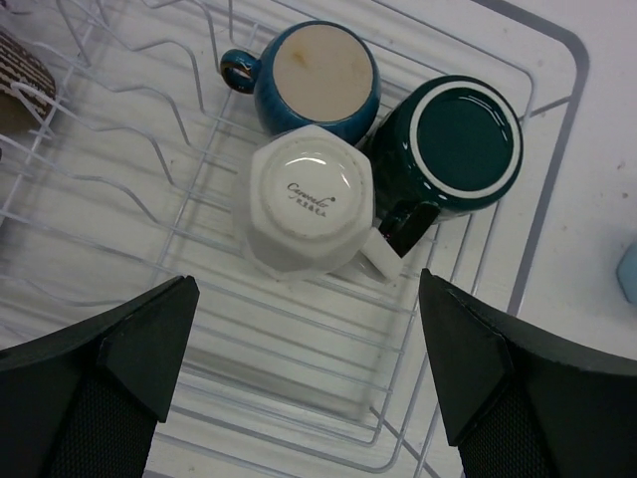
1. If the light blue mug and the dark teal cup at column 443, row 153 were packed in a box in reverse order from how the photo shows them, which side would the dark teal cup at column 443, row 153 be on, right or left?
left
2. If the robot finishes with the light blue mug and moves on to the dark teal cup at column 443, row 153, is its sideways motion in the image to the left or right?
right
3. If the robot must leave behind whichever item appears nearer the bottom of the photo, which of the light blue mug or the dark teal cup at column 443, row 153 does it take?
the light blue mug
